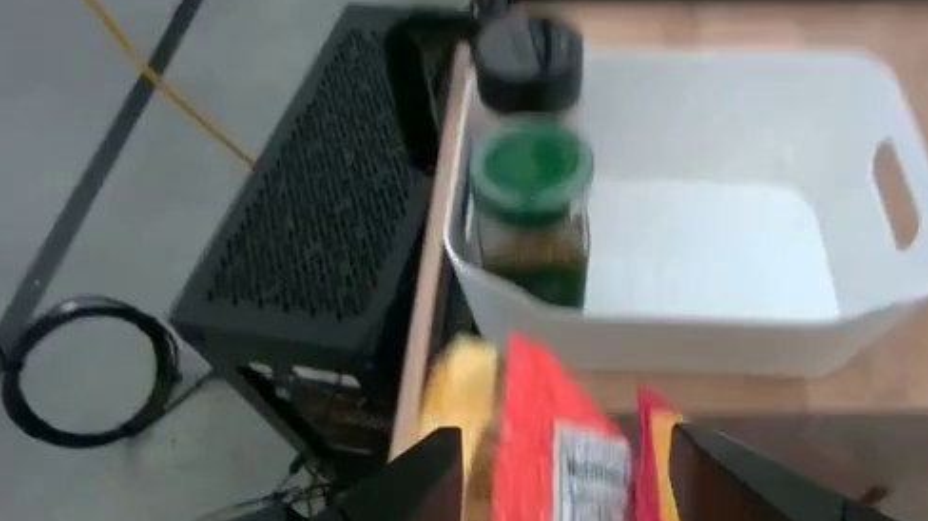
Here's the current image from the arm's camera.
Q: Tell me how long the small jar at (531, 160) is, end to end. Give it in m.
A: About 0.061 meters
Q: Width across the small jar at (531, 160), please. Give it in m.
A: About 0.040 meters
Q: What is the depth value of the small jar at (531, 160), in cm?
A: About 21.5 centimeters
